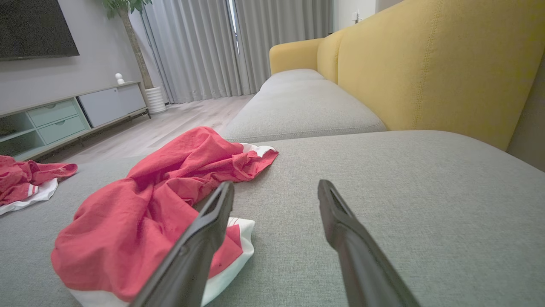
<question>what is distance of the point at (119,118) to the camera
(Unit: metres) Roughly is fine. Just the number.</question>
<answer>2.34</answer>
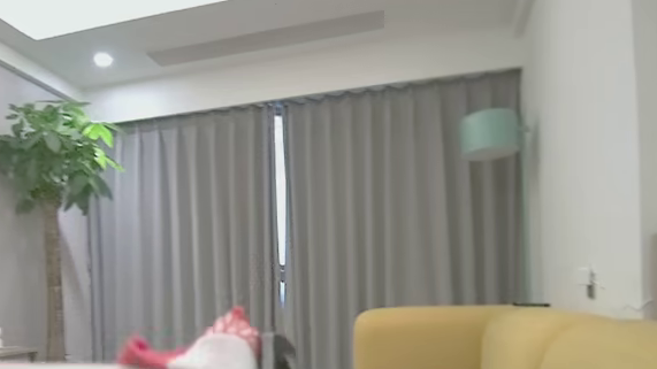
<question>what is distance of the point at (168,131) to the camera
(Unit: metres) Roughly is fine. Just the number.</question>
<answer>4.06</answer>
